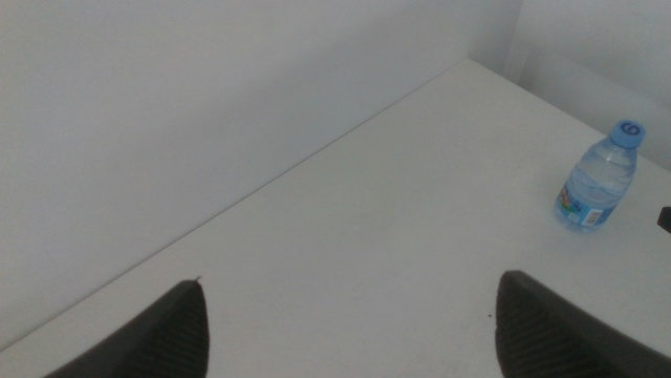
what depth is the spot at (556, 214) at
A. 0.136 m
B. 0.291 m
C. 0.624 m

C.

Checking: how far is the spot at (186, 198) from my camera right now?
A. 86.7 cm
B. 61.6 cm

B.

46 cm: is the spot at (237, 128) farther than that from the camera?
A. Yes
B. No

A.

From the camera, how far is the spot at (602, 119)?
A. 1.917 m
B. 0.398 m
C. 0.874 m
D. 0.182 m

C.

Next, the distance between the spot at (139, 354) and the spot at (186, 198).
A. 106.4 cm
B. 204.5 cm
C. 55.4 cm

C.

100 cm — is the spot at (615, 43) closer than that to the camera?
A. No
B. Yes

B.

